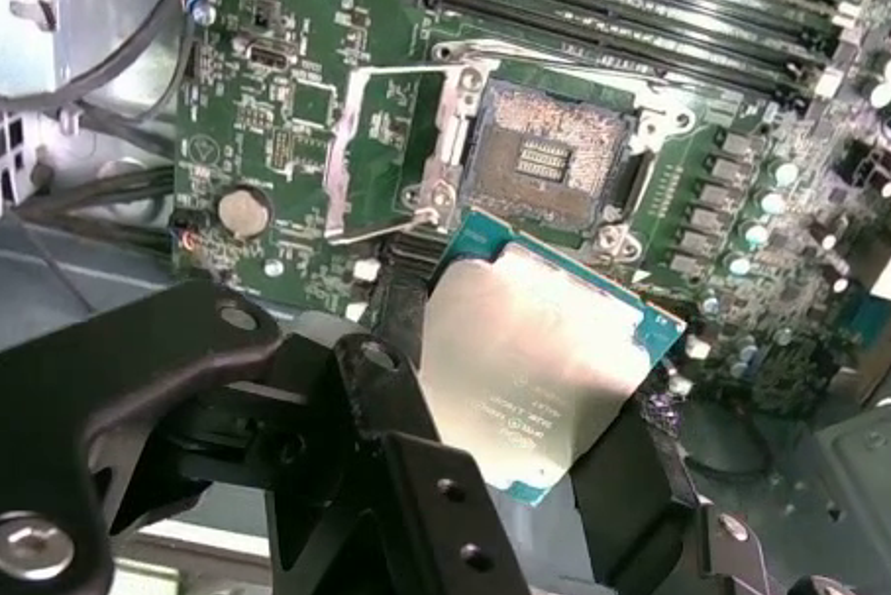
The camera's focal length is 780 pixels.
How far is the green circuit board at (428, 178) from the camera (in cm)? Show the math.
Real size ≈ 26.8 cm
Endpoints: (179, 178), (844, 178)
Size in pixels = 844 − 179 = 665 px
Depth = focal length × real size / size in pixels = 780 × 26.8 / 665 = 31.4 cm
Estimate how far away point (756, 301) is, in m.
0.341
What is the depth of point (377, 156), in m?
0.309
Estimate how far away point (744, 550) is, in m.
0.110
